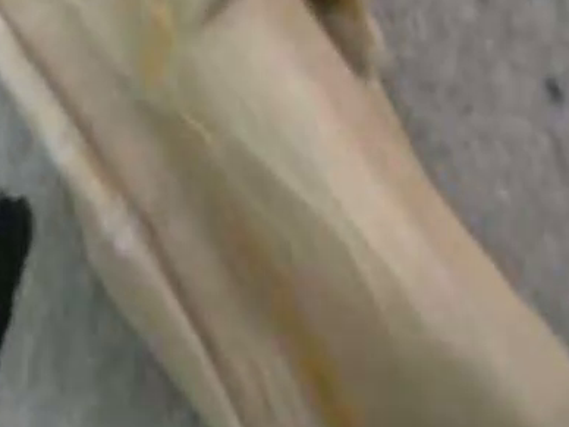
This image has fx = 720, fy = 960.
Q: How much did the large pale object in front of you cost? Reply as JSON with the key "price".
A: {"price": "can't tell from the photo"}
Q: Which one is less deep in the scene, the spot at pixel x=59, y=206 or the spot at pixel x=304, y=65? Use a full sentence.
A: Measured from the camera, the closer of the spot at pixel x=59, y=206 and the spot at pixel x=304, y=65 is the spot at pixel x=304, y=65.
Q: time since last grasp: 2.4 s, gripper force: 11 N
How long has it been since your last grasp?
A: It has been 2.4 s since my last grasp.
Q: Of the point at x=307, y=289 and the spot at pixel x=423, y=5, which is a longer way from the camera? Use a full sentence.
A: As for the point at x=307, y=289 and the spot at pixel x=423, y=5, the farther away is the spot at pixel x=423, y=5.
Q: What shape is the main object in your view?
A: Long, with lengthwise ridges
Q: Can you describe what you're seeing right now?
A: I see a blurry close-up of a pale beige object with yellowish streaks running along it, over a grey surface, with something black at the left edge.
